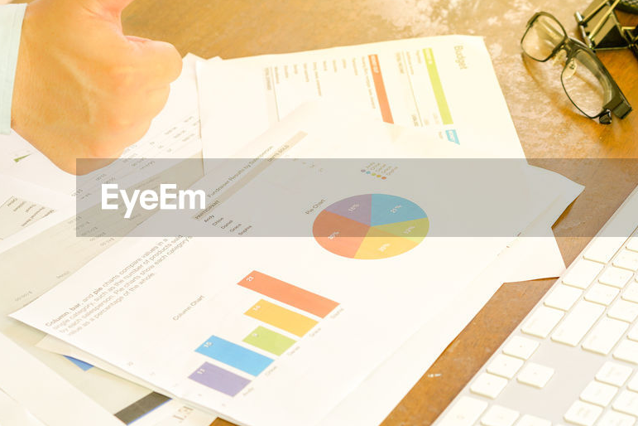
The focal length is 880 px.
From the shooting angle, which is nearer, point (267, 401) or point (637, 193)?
point (267, 401)

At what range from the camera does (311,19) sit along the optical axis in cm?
101

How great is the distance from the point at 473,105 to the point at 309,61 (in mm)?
184

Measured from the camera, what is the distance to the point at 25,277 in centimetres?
70

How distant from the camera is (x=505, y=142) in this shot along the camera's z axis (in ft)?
2.66

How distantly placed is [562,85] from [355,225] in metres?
0.30

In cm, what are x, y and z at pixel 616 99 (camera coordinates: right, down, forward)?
(27, -10, 83)

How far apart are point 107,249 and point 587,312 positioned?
0.37 metres

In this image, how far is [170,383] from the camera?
60 centimetres

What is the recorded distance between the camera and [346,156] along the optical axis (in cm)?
79

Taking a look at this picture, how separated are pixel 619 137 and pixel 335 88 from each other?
0.89 feet

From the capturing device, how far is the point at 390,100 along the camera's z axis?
0.88m

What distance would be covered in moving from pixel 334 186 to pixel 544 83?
27cm

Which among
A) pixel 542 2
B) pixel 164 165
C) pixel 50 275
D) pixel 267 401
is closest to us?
pixel 267 401

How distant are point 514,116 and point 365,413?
0.38 meters

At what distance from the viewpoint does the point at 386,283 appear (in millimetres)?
665

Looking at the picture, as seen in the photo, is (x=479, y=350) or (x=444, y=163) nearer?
(x=479, y=350)

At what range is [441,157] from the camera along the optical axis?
781 millimetres

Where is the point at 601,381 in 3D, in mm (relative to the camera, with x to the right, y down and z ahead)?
(178, 106, 577)

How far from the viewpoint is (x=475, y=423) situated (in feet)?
1.85

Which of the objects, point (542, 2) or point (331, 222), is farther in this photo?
point (542, 2)

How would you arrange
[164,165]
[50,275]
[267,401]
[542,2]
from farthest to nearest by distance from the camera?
1. [542,2]
2. [164,165]
3. [50,275]
4. [267,401]

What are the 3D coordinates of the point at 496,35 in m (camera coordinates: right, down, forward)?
(0.19, -0.19, 0.96)
